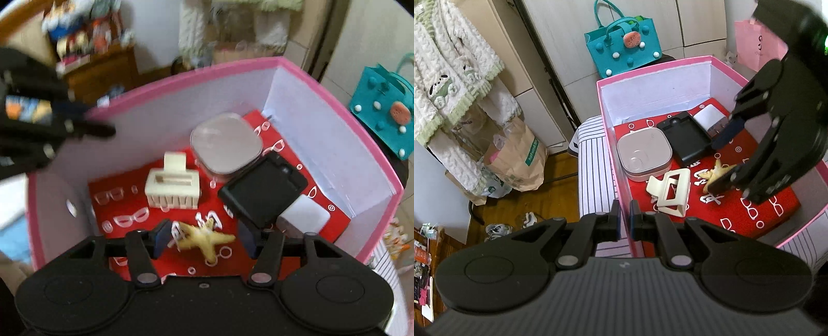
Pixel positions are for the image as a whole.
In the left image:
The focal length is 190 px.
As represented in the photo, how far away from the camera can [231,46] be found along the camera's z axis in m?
0.878

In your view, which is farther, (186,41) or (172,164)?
(186,41)

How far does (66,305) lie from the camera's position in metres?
0.036

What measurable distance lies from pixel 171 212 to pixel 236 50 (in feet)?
3.304

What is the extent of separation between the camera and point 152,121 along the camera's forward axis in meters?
0.186

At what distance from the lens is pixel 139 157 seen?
217 mm

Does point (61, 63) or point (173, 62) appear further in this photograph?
point (173, 62)

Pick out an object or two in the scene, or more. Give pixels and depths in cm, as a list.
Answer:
- white charger block [304, 217]: 17.2 cm
- pink box [336, 103]: 15.4 cm
- golden starfish [207, 239]: 17.8 cm
- black phone case [263, 191]: 19.9 cm
- rounded grey case [225, 143]: 21.6 cm

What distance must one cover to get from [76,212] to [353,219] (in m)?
0.316

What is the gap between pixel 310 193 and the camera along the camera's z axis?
0.206 m

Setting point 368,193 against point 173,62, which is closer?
point 368,193

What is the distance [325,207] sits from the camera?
19.4cm

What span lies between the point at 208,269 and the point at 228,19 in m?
1.424

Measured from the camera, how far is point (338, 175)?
18.6cm

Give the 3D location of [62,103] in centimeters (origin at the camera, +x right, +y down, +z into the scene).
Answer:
(-11.1, -6.0, 11.2)

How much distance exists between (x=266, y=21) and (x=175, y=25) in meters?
0.691

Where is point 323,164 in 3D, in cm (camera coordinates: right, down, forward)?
(14.7, -1.8, 20.3)

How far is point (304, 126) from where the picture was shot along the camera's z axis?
0.686 ft
